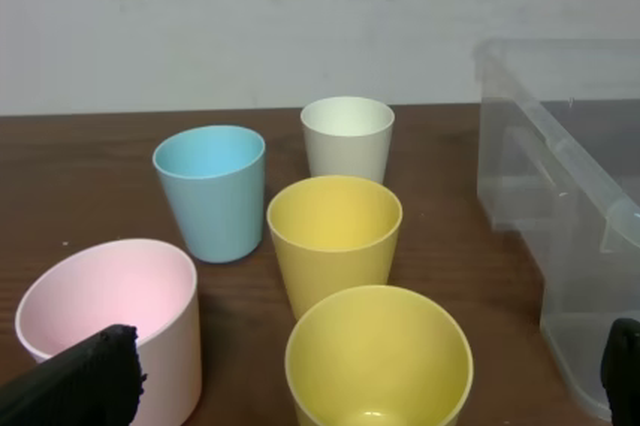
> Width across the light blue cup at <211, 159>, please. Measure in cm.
Approximately 6.6 cm.
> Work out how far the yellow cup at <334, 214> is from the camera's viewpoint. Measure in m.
Approximately 0.318 m.
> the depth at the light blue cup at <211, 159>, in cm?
Approximately 36.4 cm.
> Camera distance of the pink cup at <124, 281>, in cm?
Approximately 25.8 cm.
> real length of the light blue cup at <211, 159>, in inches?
Approximately 3.9 in.
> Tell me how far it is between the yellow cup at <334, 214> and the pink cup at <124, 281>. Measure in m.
Approximately 0.128 m.
